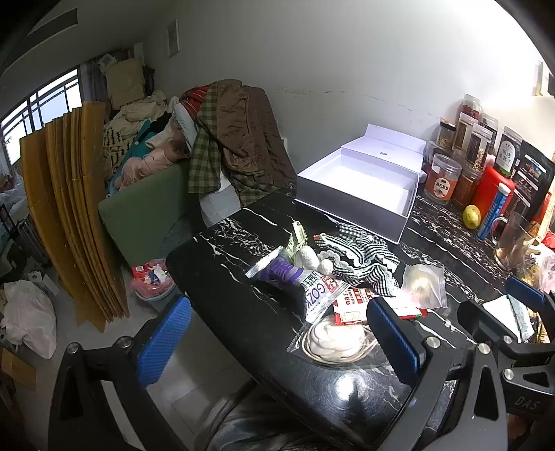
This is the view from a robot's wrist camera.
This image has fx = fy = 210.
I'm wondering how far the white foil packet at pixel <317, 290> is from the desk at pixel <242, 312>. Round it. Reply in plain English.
Straight-line distance, the desk at pixel <242, 312> to the white foil packet at pixel <317, 290>: 10cm.
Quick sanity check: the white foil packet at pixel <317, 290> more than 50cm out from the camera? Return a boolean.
False
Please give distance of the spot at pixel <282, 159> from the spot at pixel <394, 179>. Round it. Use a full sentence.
distance from the spot at pixel <282, 159> to the spot at pixel <394, 179> is roughly 63cm
